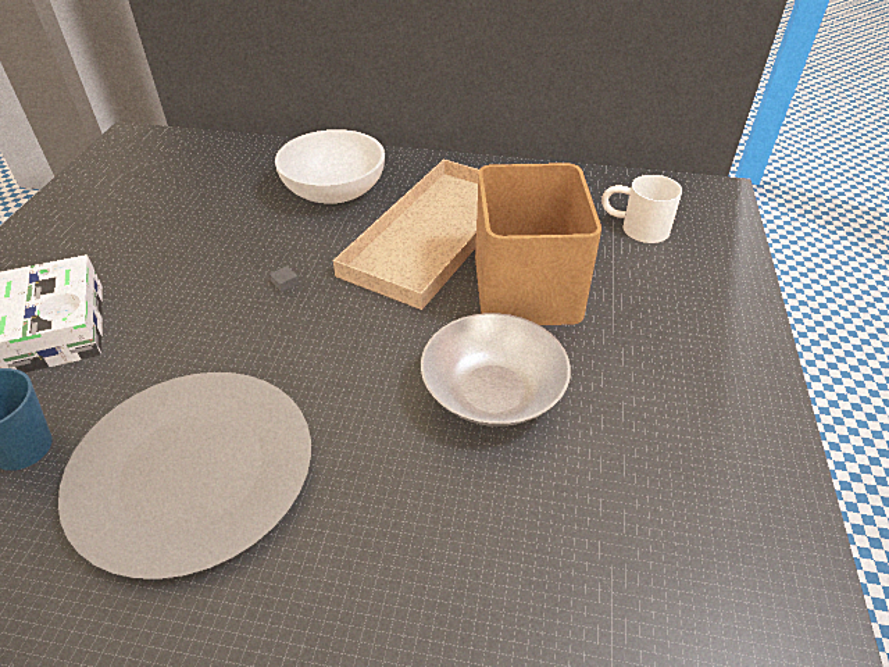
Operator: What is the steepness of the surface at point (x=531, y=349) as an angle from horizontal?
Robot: 48 deg
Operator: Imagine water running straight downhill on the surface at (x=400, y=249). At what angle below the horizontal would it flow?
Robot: 0 deg
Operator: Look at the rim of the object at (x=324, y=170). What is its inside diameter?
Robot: 16.0 centimetres
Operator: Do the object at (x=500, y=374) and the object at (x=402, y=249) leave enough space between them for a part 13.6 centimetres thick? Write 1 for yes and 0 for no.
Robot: 0
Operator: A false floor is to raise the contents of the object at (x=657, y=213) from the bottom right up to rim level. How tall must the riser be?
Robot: 7.0 centimetres
